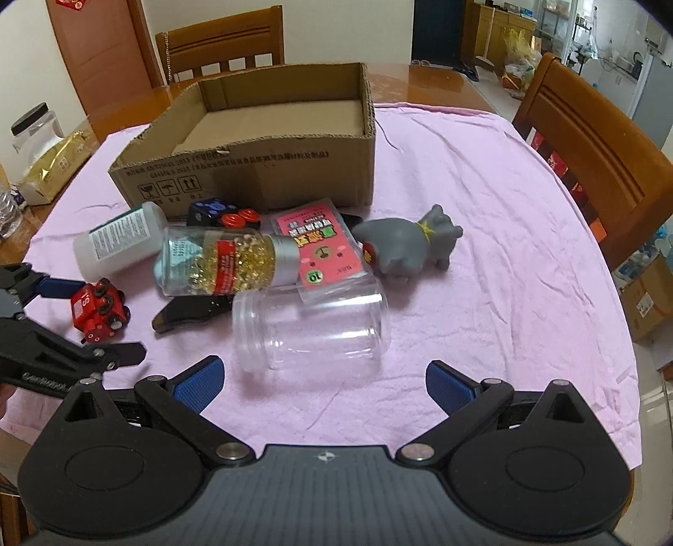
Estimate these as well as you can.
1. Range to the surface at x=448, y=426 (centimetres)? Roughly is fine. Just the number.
6
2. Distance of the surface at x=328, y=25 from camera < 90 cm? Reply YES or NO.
NO
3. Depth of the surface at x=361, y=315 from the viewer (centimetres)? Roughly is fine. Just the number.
22
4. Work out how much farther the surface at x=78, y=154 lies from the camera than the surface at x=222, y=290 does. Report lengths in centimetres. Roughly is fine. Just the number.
20
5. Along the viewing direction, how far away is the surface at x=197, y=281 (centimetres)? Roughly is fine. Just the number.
18
